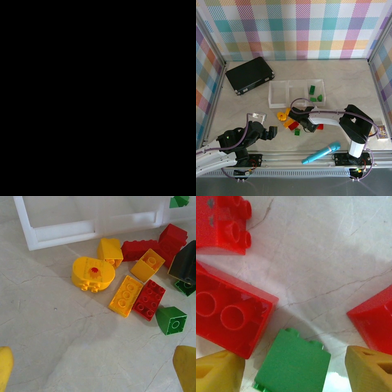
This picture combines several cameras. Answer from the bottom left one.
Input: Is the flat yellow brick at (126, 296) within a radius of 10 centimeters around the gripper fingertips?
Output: No
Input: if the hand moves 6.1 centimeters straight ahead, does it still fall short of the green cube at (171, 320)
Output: Yes
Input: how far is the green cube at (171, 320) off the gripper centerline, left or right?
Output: 11.9 centimeters right
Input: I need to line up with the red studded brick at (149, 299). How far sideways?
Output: 8.9 centimeters right
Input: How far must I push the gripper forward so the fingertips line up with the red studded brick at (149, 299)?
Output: 15.0 centimeters
